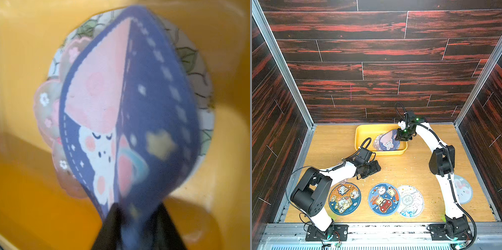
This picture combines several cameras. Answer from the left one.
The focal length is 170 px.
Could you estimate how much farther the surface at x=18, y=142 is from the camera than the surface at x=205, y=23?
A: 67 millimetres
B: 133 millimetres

B

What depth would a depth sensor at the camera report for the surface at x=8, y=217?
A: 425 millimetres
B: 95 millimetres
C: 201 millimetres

C

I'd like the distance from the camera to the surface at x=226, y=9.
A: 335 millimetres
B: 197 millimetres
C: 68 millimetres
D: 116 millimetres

D

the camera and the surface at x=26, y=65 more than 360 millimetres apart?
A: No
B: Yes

A

